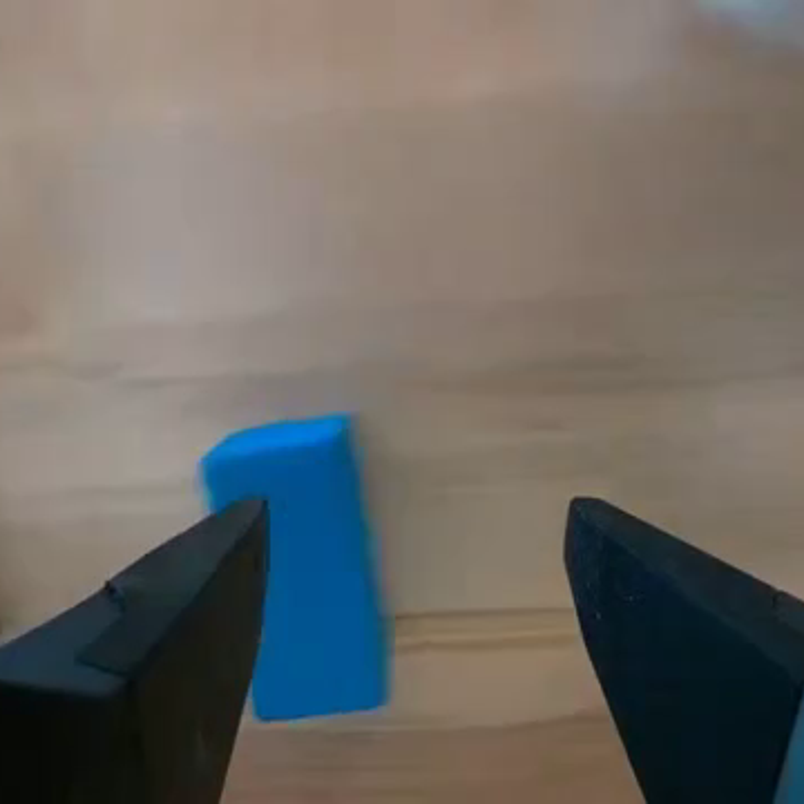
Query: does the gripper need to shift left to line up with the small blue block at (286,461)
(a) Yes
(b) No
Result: a
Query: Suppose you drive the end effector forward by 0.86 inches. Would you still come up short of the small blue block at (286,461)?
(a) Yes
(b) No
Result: a
